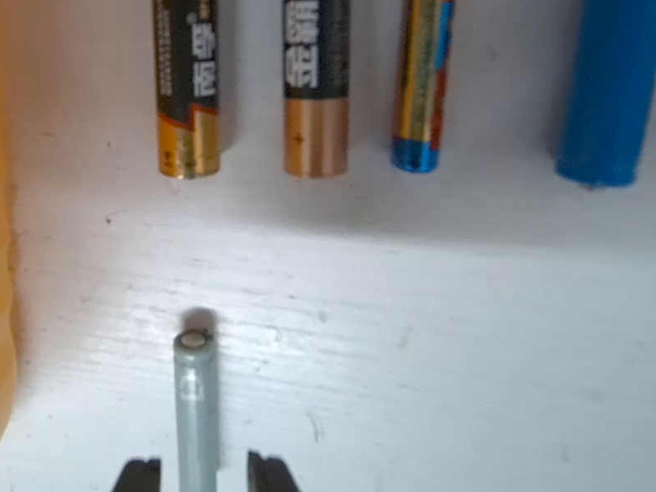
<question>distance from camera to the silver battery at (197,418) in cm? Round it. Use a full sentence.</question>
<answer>The image puts the silver battery at (197,418) at a depth of 14 centimeters.</answer>
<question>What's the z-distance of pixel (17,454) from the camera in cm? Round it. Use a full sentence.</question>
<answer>In camera coordinates, pixel (17,454) has a depth of 15 centimeters.</answer>
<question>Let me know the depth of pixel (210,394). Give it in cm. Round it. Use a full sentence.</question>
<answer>The z-distance from the camera to pixel (210,394) is 14 centimeters.</answer>
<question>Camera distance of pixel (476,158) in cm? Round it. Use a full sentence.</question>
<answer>The camera's distance to pixel (476,158) comes out to 13 centimeters.</answer>
